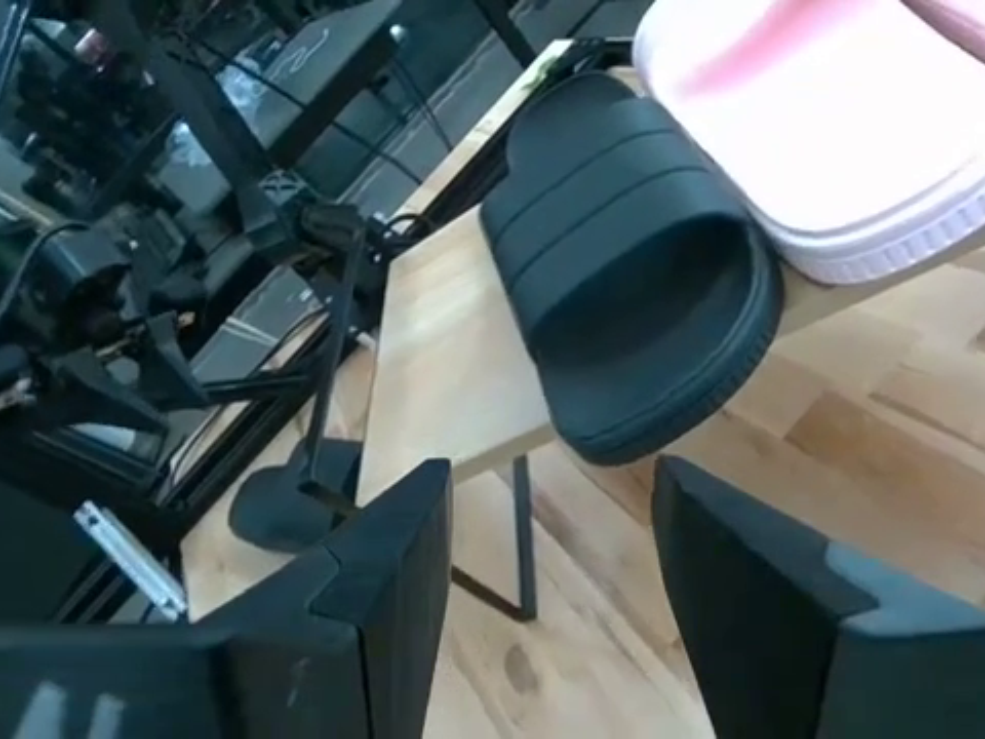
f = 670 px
Question: Suppose wrapping paper unrolled sideways across the frame reached the black slide @ <633, 249> first and the pink slide @ <860, 126> second. Which edge, right or left, did it start at?
Answer: left

Question: Setting something down next to the pink slide @ <860, 126> but not between the pink slide @ <860, 126> and the black slide @ <633, 249>, which side of the pink slide @ <860, 126> should it go, right or left?
Answer: right

